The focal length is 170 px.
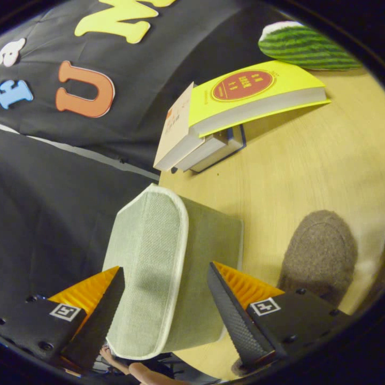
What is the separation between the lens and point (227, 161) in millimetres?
378

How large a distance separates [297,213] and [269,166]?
0.109m

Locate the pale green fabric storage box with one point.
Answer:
[157,267]

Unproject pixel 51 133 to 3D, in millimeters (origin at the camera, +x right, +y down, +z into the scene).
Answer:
(-894, -463, 768)

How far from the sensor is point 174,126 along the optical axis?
1.278 feet

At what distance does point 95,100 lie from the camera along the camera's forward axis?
22.31 inches

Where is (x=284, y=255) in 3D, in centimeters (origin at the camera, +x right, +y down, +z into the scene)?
(12.8, 9.3, 19.1)

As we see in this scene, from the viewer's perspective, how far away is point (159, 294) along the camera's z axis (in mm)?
136

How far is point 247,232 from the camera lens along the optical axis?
10.43 inches

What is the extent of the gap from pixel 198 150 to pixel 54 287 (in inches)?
46.99

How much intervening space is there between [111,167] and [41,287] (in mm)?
1032

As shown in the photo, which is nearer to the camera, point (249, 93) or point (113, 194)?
point (249, 93)

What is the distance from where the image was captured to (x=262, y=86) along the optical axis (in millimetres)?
221

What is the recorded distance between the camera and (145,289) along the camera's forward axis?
13.5cm

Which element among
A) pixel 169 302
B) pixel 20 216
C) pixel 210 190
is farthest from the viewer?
pixel 20 216

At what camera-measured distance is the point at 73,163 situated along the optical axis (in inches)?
33.01

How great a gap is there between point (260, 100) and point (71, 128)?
3.215 ft

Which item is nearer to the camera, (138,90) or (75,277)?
(138,90)
